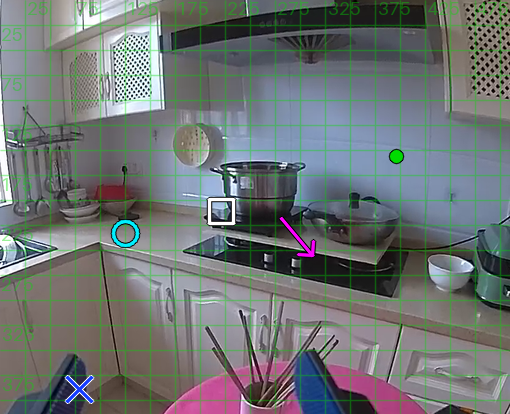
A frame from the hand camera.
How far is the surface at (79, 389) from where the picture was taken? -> Approx. 0.10 m.
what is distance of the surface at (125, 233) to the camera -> Approx. 1.56 m.
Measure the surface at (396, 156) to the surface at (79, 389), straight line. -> Approx. 1.44 m.
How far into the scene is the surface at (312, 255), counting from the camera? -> Approx. 1.30 m.
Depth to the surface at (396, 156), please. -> Approx. 1.38 m.
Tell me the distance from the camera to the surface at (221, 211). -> Approx. 1.43 m.
